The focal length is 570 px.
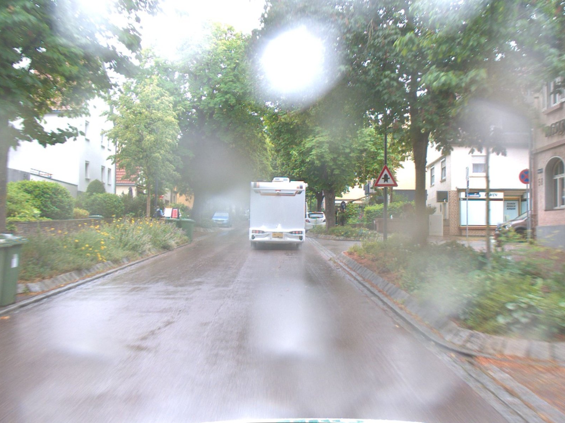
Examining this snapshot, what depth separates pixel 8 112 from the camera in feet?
30.7

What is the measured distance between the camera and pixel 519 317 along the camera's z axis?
6338 mm

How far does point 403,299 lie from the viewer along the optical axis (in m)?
9.42

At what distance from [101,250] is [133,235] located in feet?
9.89

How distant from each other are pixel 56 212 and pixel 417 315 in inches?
791

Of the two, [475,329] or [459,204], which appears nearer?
[475,329]

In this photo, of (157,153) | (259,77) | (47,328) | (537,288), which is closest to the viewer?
(537,288)

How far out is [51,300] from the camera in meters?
9.94

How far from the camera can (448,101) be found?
11.9 metres

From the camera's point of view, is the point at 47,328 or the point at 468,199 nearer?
the point at 47,328

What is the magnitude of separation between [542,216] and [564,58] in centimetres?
1285

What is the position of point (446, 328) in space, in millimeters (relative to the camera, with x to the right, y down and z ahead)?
(2081, 1419, 7228)

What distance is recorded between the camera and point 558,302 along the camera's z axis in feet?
20.3

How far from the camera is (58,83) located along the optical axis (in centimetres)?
1421

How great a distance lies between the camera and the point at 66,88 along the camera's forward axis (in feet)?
46.2

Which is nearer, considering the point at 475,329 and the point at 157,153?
the point at 475,329

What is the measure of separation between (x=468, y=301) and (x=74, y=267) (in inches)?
348

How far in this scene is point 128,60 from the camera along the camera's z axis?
11.6 m

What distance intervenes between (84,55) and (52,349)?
20.9 ft

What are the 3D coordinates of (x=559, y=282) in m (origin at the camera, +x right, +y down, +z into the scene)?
(3.47, 0.85, 7.08)

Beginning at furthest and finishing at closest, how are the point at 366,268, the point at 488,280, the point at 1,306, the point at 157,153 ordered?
the point at 157,153, the point at 366,268, the point at 1,306, the point at 488,280

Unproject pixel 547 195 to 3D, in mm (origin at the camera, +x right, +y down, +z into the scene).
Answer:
(9619, -571, 20591)

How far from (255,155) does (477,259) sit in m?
31.9
